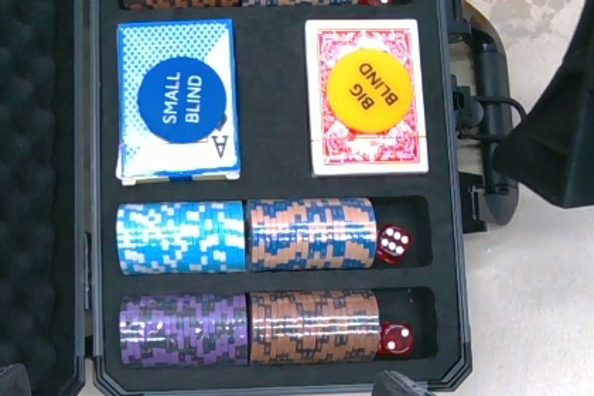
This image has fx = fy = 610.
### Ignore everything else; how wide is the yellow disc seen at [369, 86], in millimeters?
49 millimeters

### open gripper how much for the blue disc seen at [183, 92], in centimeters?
4.8 centimeters

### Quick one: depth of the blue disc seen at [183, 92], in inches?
13.2 inches

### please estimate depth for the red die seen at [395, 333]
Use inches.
13.6 inches

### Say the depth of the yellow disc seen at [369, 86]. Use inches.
13.4 inches

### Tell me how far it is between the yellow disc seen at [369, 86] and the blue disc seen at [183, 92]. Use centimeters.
10.5 centimeters

